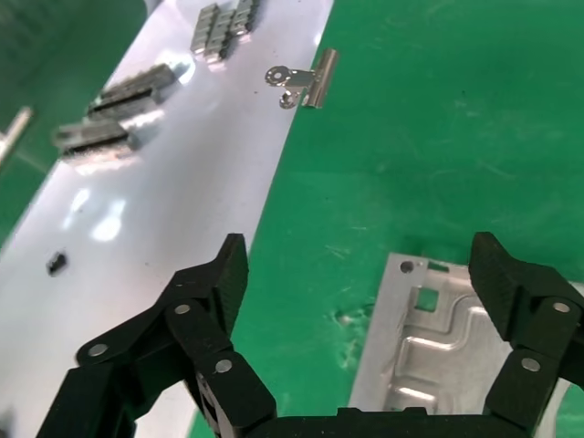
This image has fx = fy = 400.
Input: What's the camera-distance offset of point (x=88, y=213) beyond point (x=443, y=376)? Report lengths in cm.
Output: Close to 30.6 centimeters.
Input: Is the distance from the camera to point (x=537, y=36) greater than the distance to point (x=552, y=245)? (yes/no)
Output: Yes.
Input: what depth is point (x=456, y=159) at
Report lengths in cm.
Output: Somewhere near 24.7 centimeters.
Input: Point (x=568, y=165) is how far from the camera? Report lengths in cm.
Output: It's 21.6 centimeters away.
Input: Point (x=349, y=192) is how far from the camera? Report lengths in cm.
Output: I'd say 26.2 centimeters.
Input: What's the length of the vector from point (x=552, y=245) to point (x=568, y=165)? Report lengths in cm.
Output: Best guess: 5.4 centimeters.
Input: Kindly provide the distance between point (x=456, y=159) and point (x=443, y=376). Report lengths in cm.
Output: Close to 13.3 centimeters.
